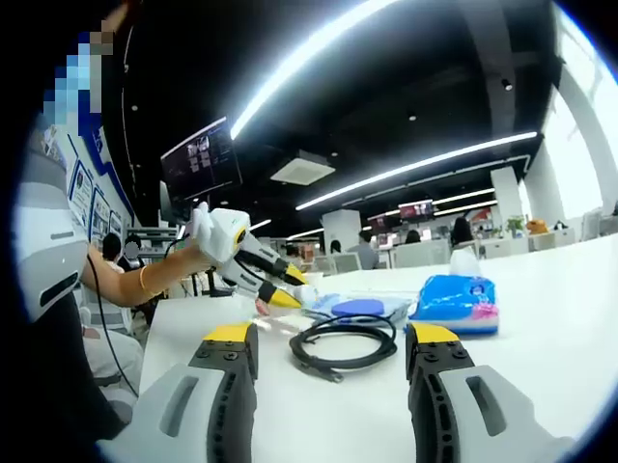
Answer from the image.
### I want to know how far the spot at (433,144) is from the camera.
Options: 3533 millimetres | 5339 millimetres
3533 millimetres

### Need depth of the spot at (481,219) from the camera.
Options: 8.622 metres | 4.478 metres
4.478 metres

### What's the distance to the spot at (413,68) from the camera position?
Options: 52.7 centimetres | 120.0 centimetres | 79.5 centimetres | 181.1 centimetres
181.1 centimetres

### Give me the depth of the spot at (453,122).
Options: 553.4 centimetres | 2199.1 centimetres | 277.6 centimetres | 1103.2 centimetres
277.6 centimetres

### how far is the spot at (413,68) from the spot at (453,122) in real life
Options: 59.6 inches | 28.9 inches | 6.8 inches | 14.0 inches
59.6 inches

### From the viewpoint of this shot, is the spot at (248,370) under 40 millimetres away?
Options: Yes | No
No

